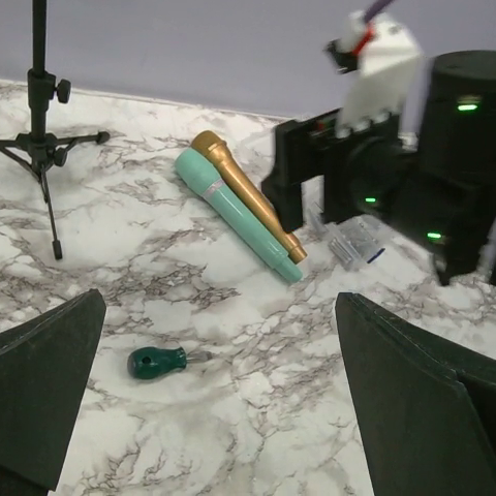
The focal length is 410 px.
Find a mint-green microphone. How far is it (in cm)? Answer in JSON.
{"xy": [200, 176], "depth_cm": 54.8}
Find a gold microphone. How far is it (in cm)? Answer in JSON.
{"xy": [208, 144], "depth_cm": 57.3}
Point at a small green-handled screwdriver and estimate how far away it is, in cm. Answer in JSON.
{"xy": [150, 362], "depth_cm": 41.0}
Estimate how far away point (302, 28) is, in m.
0.594
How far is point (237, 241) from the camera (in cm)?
56.7
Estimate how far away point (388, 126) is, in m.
0.312
